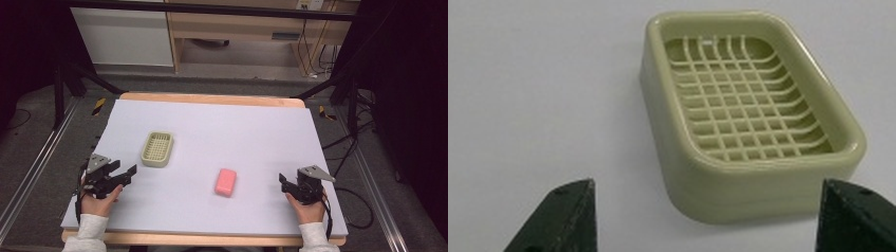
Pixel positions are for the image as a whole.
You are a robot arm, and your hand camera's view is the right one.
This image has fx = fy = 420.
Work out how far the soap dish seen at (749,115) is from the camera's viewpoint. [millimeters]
220 mm
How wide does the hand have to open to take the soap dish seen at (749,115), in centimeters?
9.2 cm
